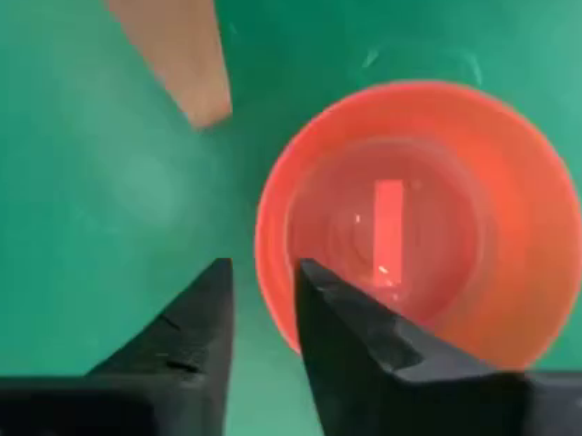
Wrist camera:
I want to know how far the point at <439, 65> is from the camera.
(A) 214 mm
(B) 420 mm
(A) 214 mm
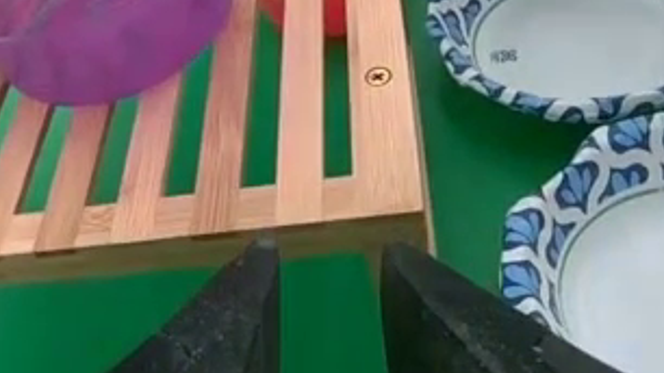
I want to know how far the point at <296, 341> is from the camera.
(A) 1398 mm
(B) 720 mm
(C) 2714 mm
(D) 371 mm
(D) 371 mm
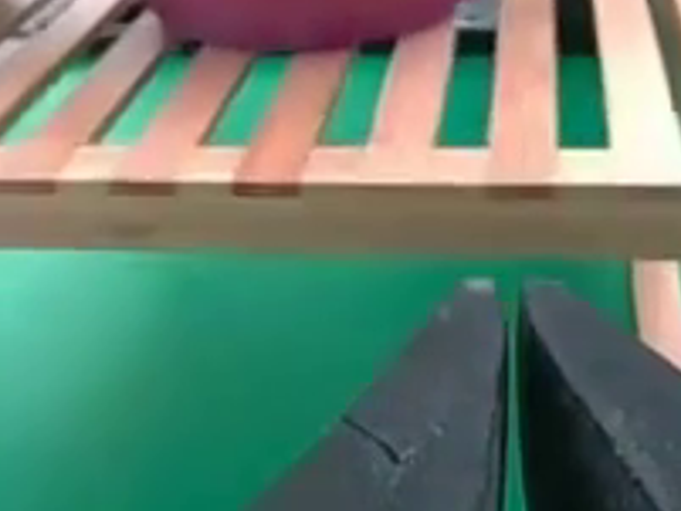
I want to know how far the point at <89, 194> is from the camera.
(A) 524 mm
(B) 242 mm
(B) 242 mm
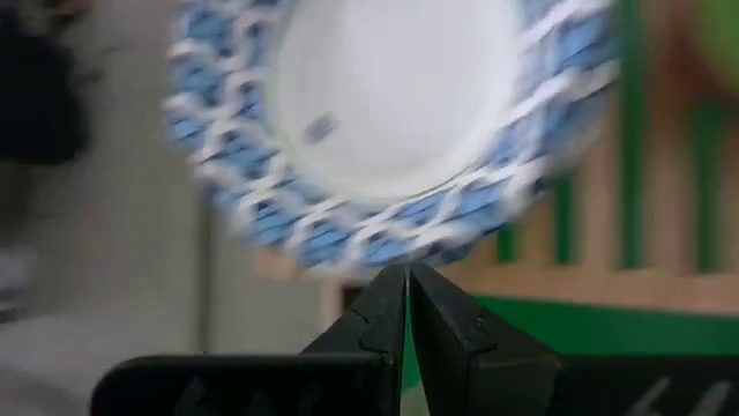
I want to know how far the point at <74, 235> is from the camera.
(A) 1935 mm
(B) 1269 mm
(A) 1935 mm
